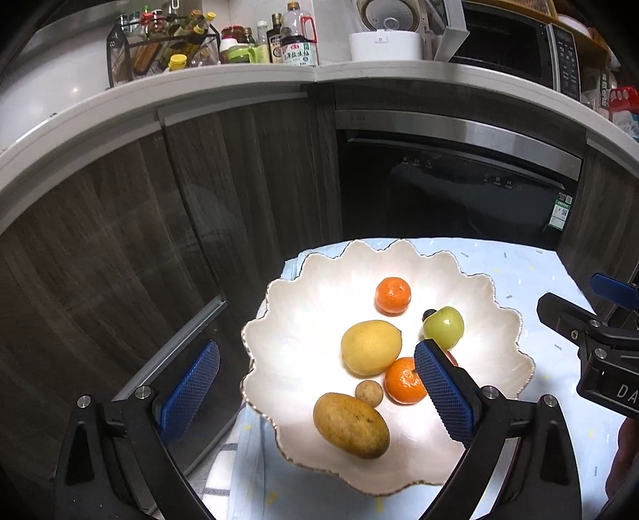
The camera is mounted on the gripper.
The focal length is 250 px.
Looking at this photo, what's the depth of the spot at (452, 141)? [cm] 39.6 cm
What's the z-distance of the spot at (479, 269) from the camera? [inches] 13.5 in
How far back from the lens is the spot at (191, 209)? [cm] 33.2 cm
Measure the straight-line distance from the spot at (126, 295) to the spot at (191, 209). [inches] 6.4 in
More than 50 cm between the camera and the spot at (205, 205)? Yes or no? no
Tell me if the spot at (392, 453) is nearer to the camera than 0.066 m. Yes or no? no
